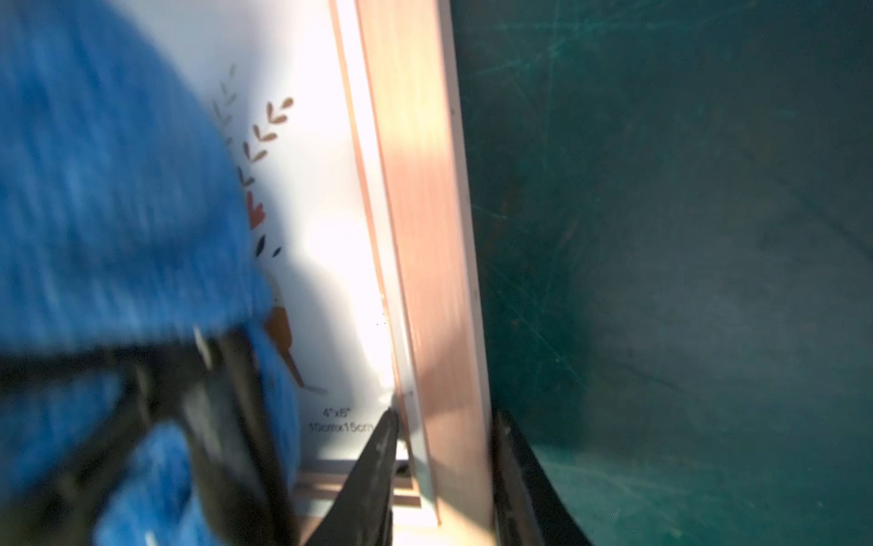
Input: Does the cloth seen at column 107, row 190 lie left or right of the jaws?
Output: Left
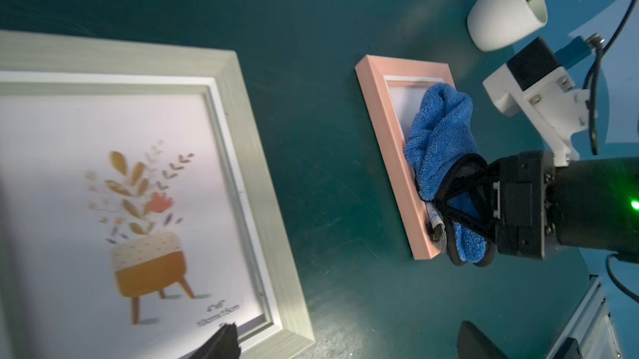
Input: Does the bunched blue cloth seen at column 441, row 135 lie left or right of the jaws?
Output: Right
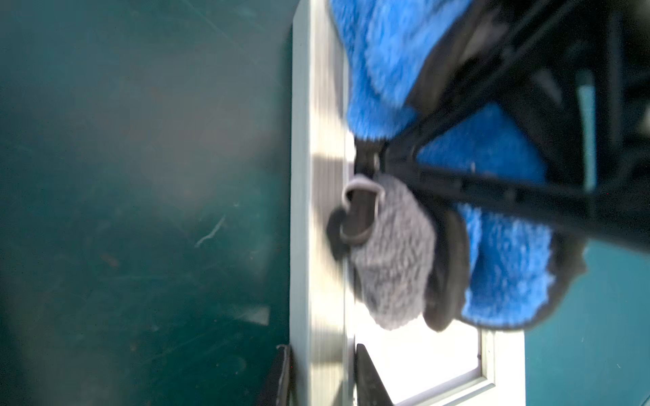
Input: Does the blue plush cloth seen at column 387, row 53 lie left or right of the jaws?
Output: Right
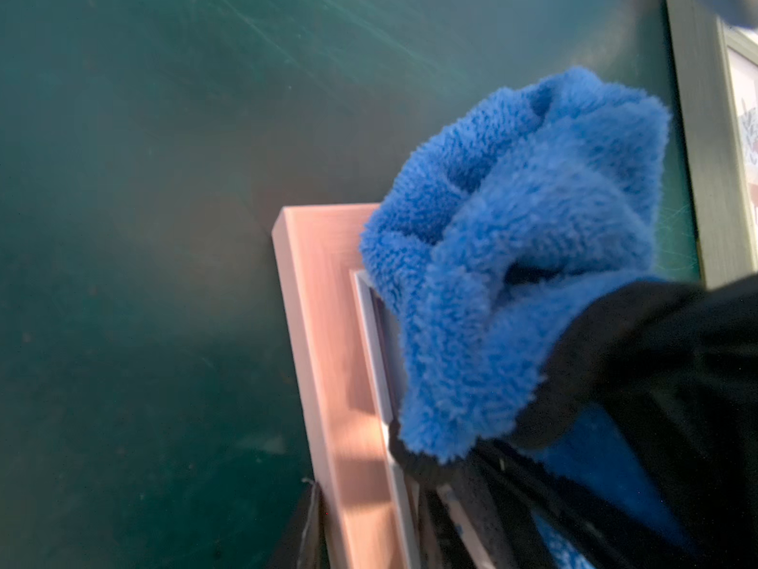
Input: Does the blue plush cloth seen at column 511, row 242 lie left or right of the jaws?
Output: Right
